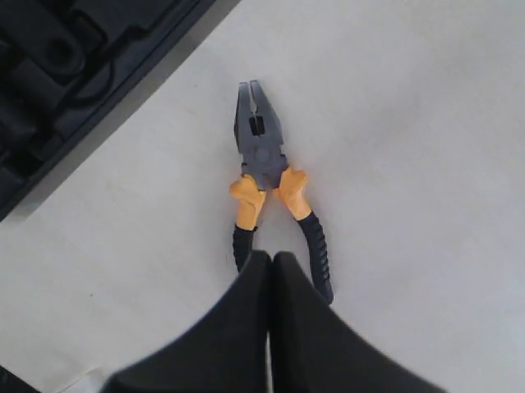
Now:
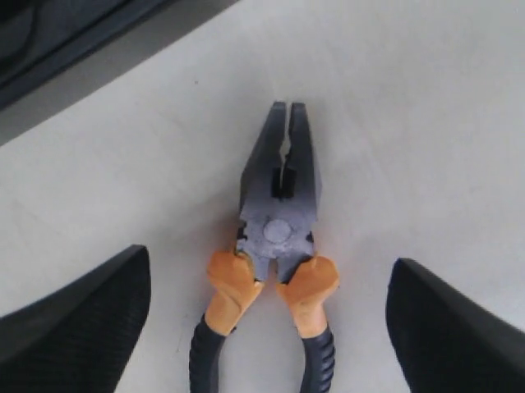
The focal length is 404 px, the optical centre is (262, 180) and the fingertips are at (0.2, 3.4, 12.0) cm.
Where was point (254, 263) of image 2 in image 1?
[255, 179]
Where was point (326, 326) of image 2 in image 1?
[311, 210]
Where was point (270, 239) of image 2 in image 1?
[260, 161]
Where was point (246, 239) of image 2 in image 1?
[246, 165]
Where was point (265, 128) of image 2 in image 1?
[239, 98]
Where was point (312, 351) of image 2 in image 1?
[306, 228]
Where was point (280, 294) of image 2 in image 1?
[276, 196]
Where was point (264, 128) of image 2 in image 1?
[238, 99]
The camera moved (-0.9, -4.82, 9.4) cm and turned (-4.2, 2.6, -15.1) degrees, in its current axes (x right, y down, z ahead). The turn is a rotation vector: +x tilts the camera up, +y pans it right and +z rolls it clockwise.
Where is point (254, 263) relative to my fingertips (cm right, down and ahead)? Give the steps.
Match in image 1: (255, 179)
Lens distortion: small
Without the rotation = (255, 179) rotated by (4.2, -2.6, 15.1) degrees = (241, 145)
Disparity in y = 145 - 263 = -118 px
Pixels from centre = 145 - 180 = -35 px
Depth = (focal length * move down - pixels from centre * move ahead) / disparity = (404 * (-4.82) - (-35) * 9.4) / (-118) = (-1947.28 - (-329)) / (-118) = -1618.28 / (-118) = 13.7 cm
Right of the camera = (x - centre x) * depth / focal length = (254 - 262) * 13.7 / 404 = -0.3 cm
Down from the camera = (y - centre y) * depth / focal length = (263 - 180) * 13.7 / 404 = 2.8 cm
From the fingertips = (right, down, depth) - fingertips = (-0.3, 2.8, 13.7) - (0.2, 3.4, 12.0) = (-0.5, -0.6, 1.7) cm
Is that point where the fingertips would close? no
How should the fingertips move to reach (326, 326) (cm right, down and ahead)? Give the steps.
Match in image 1: (311, 210)
Lens distortion: small
Without the rotation = (311, 210) rotated by (4.2, -2.6, 15.1) degrees = (287, 190)
Disparity in y = 190 - 326 = -136 px
Pixels from centre = 190 - 180 = 10 px
Depth = (focal length * move down - pixels from centre * move ahead) / disparity = (404 * (-4.82) - 10 * 9.4) / (-136) = (-1947.28 - 94) / (-136) = -2041.28 / (-136) = 15.0 cm
Right of the camera = (x - centre x) * depth / focal length = (326 - 262) * 15.0 / 404 = 2.4 cm
Down from the camera = (y - centre y) * depth / focal length = (326 - 180) * 15.0 / 404 = 5.4 cm
From the fingertips = (right, down, depth) - fingertips = (2.4, 5.4, 15.0) - (0.2, 3.4, 12.0) = (2.2, 2.0, 3.0) cm
Is that point where the fingertips would close? no
